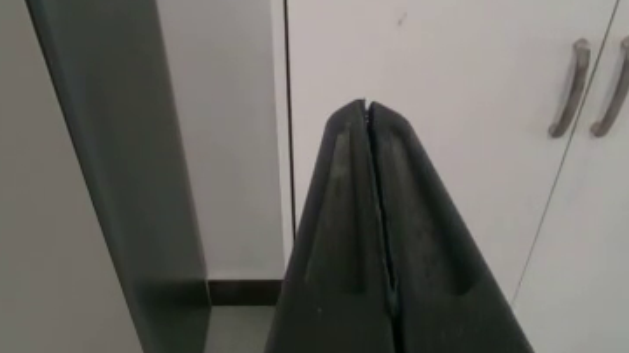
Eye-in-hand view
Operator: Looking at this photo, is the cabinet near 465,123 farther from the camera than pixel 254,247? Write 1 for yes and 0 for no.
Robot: 0
